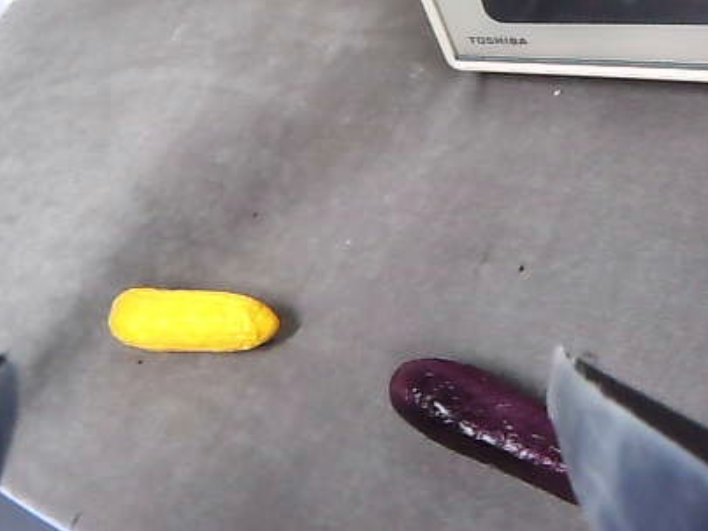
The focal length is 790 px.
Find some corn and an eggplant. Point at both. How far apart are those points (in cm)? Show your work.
Corn: pixel (194, 322), depth ≈ 52.6 cm
Eggplant: pixel (480, 419), depth ≈ 41.0 cm
Gap in the image plane ≈ 16.6 cm
Depth gap = 52.6 - 41.0 = 11.6 cm
Straight-line distance = sqrt(gap in the image plane^2 + depth gap^2) = sqrt(16.6^2 + 11.6^2) = 20.3 cm
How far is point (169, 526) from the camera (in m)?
0.079
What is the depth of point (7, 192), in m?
0.778
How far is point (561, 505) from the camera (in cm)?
40.0
